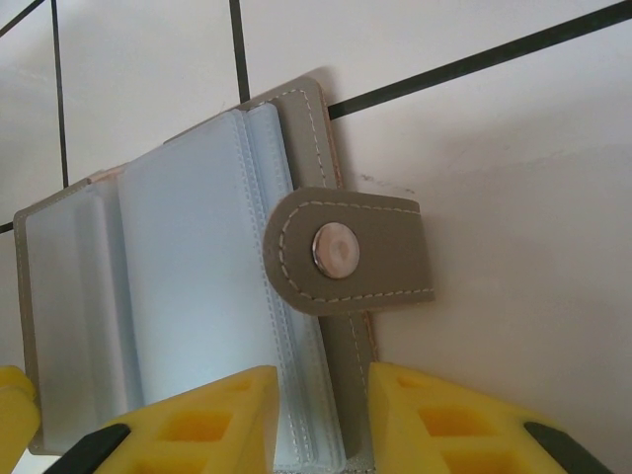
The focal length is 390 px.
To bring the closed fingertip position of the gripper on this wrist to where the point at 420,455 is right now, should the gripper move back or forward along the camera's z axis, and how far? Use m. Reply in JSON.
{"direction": "back", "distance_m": 0.038}

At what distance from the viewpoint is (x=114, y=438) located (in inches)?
2.37

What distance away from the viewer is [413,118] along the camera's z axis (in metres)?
0.094

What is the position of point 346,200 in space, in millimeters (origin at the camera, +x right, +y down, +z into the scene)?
(5, -7, 70)

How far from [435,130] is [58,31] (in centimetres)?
17.7

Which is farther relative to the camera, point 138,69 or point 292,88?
point 138,69

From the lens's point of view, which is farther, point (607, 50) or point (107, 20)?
point (107, 20)

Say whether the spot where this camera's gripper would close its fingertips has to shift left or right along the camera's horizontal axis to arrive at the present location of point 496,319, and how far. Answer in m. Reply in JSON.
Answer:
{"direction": "right", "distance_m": 0.037}

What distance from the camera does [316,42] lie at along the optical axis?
0.352 ft

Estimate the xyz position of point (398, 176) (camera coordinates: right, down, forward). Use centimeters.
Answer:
(2.0, -1.6, 9.5)

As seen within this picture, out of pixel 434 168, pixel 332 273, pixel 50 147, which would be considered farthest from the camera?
pixel 50 147

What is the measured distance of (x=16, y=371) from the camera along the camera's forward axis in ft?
0.482

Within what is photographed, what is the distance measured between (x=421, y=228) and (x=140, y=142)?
10.9 cm

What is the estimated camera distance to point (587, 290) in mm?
76

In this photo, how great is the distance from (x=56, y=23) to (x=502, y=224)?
0.663 ft

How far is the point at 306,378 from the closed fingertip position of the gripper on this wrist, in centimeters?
0.5

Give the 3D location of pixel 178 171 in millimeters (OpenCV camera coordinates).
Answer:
(-42, -21, 118)

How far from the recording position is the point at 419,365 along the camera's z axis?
0.301 ft

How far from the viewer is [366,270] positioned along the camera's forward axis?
7.2 centimetres

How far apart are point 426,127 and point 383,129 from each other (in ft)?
0.035

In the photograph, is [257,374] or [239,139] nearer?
[257,374]

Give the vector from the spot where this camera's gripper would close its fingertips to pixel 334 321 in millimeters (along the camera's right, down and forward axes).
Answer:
(3, -15, 3)

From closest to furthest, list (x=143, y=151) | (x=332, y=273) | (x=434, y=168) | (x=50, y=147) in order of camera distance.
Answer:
(x=332, y=273) → (x=434, y=168) → (x=143, y=151) → (x=50, y=147)

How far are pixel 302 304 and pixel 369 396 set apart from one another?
0.041 m

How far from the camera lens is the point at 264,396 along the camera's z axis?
75mm

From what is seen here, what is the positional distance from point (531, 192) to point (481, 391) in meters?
0.044

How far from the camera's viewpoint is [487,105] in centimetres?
8.6
